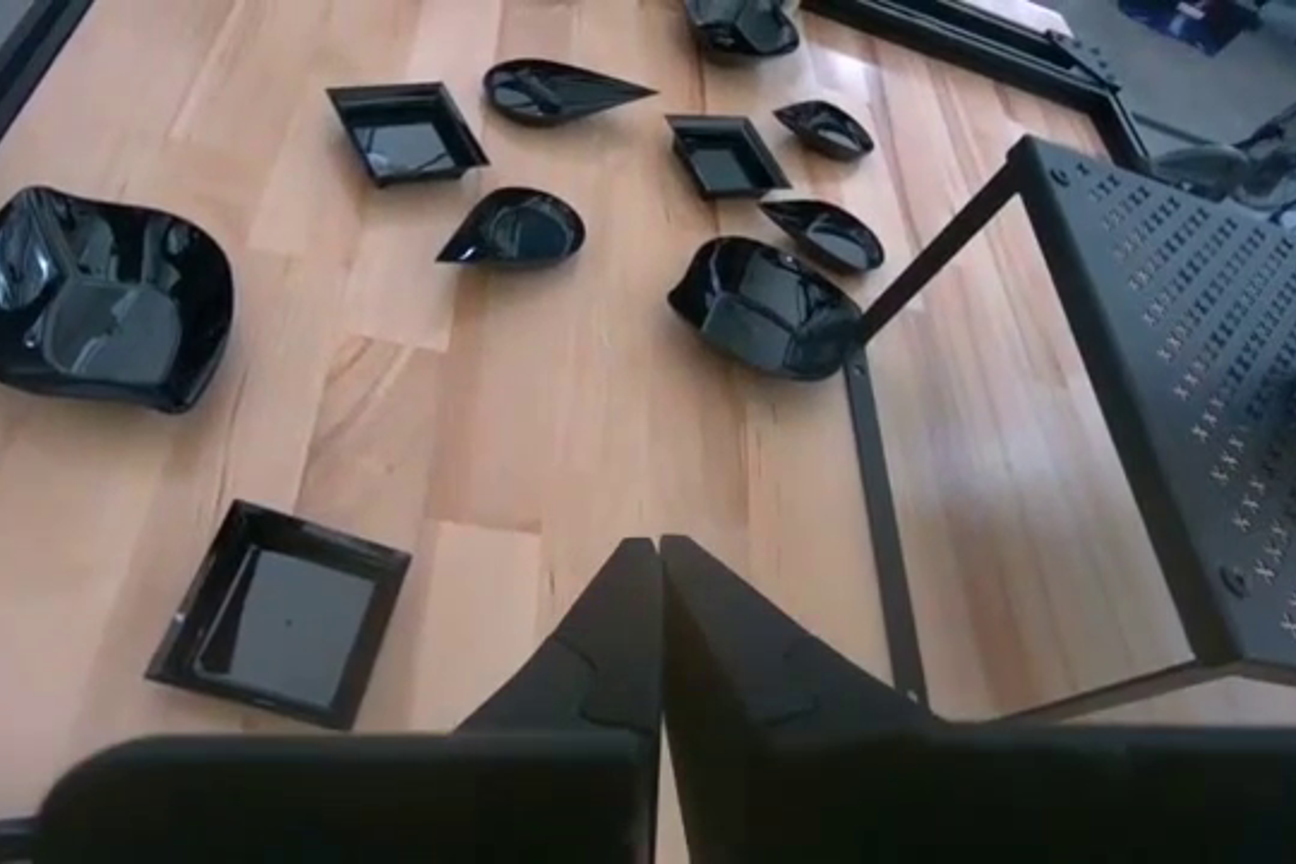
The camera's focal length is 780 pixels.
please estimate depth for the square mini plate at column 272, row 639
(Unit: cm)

25.1 centimetres.

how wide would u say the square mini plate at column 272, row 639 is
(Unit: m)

0.062 metres.

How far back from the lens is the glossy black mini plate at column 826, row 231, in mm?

453 millimetres.

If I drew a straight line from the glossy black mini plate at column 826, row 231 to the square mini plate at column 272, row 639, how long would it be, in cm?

36.6 centimetres.

